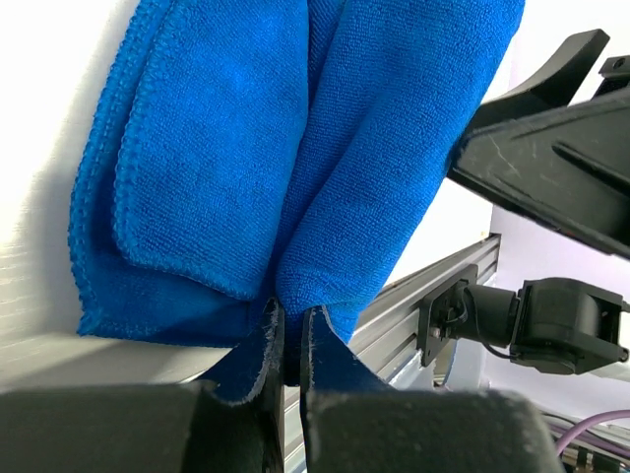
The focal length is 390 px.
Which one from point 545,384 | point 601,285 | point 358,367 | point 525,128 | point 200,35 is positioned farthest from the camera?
point 545,384

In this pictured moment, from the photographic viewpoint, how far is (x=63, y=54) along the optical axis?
9.6cm

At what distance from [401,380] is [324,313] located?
0.23 m

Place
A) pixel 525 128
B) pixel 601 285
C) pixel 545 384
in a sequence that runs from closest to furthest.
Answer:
pixel 525 128
pixel 601 285
pixel 545 384

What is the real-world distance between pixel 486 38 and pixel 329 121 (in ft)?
0.19

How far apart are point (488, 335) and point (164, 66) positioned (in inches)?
15.29

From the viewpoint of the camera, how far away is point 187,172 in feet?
0.37

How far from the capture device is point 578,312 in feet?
1.11

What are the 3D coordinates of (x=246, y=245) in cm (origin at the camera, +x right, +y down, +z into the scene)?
(-2.4, 0.1, 13.2)

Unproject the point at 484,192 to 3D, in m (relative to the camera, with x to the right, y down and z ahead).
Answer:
(0.061, -0.018, 0.140)

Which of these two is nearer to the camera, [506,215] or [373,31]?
[373,31]

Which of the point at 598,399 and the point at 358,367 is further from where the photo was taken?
the point at 598,399

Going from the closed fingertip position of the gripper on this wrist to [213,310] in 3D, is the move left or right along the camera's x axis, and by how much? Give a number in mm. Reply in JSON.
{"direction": "left", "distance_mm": 29}

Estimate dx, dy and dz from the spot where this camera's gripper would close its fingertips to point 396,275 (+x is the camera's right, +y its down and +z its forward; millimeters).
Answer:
(69, 2, 151)

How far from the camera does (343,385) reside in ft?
0.24

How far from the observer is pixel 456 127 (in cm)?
12.8

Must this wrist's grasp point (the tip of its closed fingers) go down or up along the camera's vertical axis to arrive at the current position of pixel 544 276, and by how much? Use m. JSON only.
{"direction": "down", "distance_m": 0.033}

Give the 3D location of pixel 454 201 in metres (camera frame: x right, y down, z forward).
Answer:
(0.148, -0.044, 0.415)

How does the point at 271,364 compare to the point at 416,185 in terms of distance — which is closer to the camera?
the point at 271,364

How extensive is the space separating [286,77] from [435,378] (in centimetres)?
37.1

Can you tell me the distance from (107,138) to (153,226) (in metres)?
0.03

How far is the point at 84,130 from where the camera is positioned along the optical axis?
102mm

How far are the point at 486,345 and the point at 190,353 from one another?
0.35 meters

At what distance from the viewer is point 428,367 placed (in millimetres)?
383

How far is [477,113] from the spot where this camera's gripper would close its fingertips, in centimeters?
13.2

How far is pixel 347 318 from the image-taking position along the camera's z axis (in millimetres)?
142

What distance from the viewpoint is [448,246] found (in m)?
0.42
